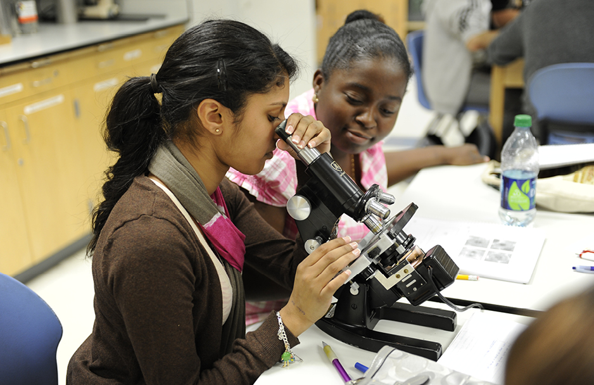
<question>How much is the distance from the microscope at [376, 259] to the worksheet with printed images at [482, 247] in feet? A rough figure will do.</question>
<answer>about 1 foot</answer>
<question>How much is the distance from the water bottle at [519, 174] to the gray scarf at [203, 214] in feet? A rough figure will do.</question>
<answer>about 2 feet</answer>
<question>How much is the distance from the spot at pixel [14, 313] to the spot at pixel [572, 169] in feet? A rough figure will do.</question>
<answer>about 4 feet</answer>
